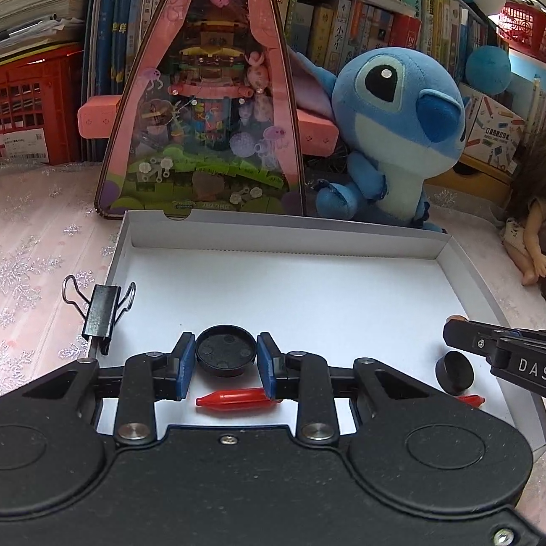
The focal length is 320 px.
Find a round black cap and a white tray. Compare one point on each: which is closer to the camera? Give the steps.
Round black cap: at (225, 350), depth ≈ 16.6 cm
White tray: at (314, 294), depth ≈ 22.5 cm
Compare the depths: 16.6 < 22.5
Closer to the camera: round black cap
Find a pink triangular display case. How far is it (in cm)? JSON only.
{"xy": [200, 125], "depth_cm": 22.8}
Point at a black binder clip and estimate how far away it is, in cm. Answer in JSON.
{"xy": [102, 311], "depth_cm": 15.2}
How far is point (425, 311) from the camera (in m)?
0.225
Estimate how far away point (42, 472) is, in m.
0.041
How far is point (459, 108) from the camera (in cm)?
18.5
